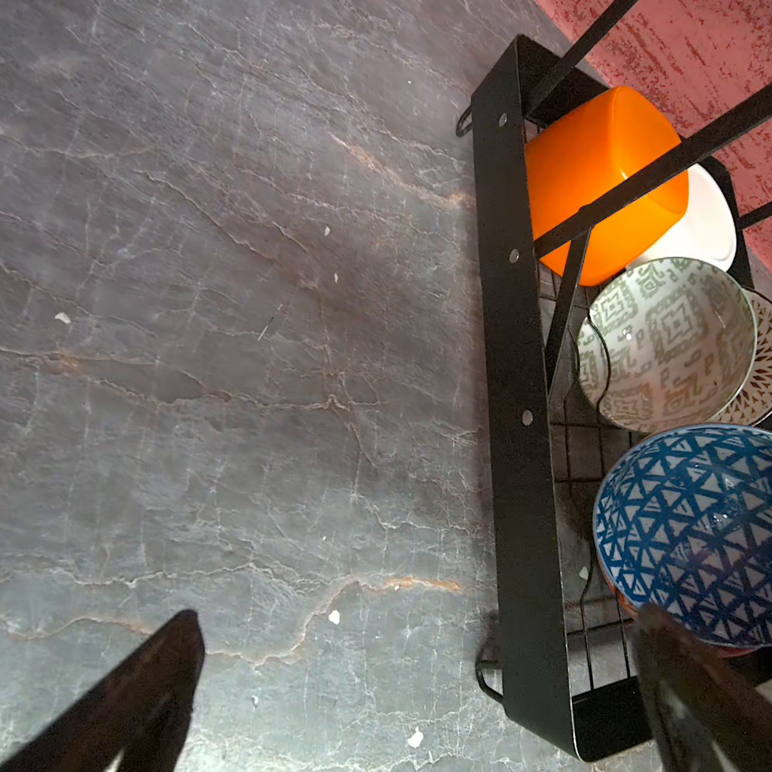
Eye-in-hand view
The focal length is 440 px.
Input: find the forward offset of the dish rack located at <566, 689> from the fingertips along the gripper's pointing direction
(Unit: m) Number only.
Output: 0.061
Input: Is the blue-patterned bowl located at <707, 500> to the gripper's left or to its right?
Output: right
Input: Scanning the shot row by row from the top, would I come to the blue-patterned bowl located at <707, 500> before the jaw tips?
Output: yes
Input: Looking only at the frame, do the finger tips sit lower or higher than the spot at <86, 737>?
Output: higher
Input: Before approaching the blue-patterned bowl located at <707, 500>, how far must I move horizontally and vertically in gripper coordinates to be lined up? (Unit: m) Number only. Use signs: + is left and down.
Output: [-0.163, 0.073]
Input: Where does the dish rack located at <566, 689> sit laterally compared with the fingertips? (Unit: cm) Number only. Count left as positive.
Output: -7.3
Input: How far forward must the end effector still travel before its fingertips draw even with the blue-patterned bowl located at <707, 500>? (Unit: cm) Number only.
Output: 12.3
